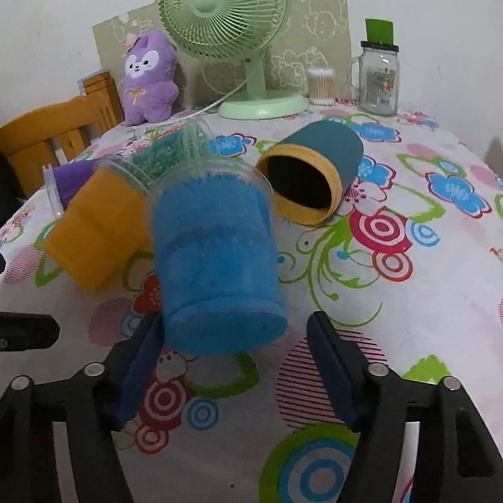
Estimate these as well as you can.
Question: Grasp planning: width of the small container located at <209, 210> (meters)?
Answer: 0.054 meters

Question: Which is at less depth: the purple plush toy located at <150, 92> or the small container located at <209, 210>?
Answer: The small container

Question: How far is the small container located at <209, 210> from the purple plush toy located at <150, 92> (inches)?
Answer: 19.4 inches

